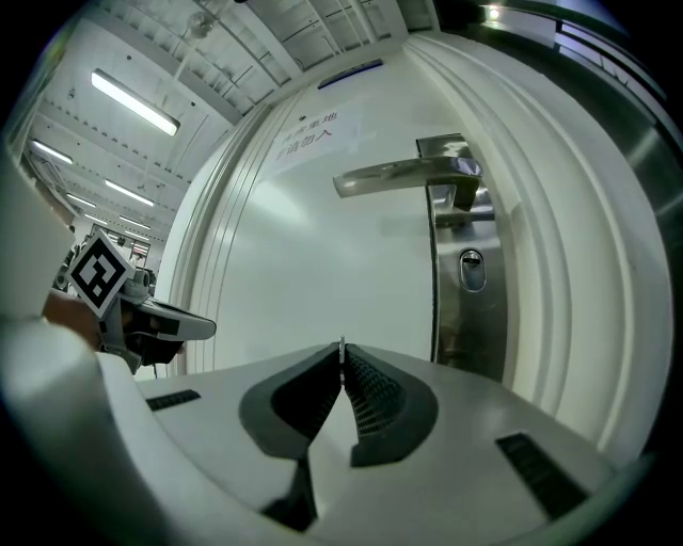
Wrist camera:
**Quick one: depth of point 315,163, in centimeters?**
Looks like 29.2 centimetres.

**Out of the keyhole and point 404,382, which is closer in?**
Point 404,382 is nearer.

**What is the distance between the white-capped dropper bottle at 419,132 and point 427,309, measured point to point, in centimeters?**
This image doesn't seem to have a white-capped dropper bottle in it.

